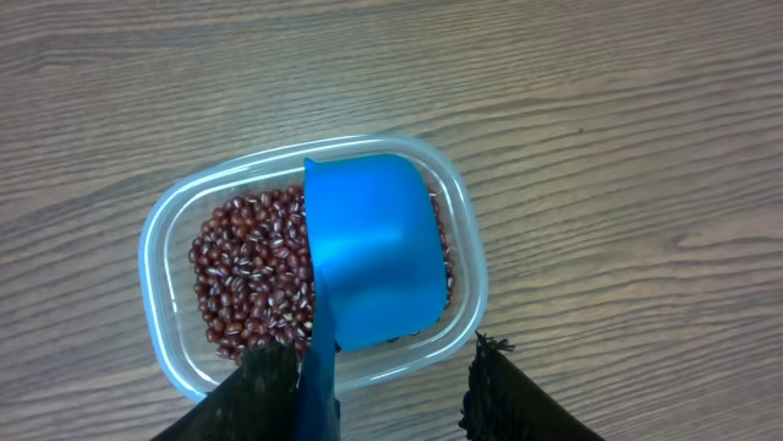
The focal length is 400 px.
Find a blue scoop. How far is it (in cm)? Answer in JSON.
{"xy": [376, 251], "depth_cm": 14.5}
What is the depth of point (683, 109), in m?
0.29
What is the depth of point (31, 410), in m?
0.24
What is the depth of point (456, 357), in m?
0.26
